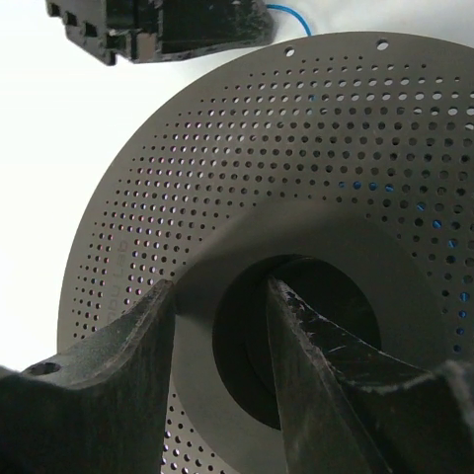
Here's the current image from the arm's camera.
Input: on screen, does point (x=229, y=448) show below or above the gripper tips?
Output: Point (x=229, y=448) appears below the gripper tips in the photo.
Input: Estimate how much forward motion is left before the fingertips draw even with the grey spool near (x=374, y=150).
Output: Still 1.9cm.
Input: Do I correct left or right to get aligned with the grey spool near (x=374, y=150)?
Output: I'm going with right.
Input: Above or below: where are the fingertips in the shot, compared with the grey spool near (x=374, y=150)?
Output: In the shot, the fingertips are below the grey spool near (x=374, y=150).
